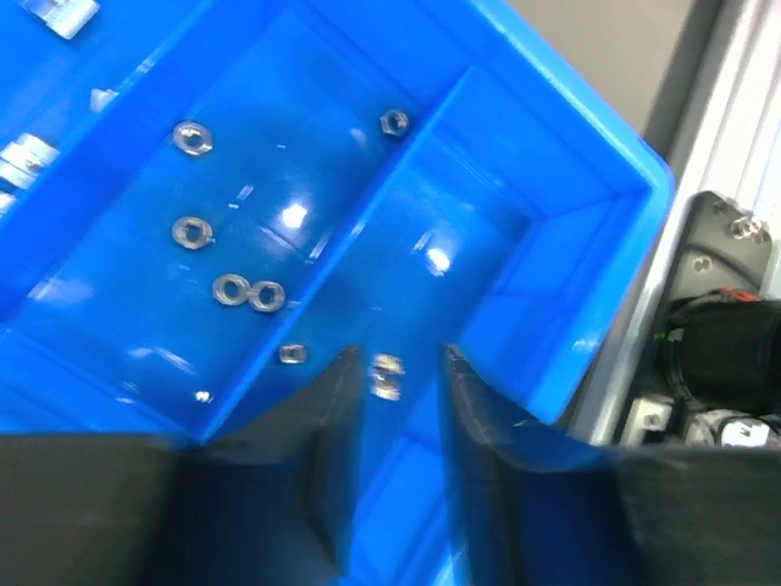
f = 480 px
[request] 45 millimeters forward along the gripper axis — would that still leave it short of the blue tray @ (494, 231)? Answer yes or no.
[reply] Yes.
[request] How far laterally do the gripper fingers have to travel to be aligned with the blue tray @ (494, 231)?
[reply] Right: 50 millimeters.
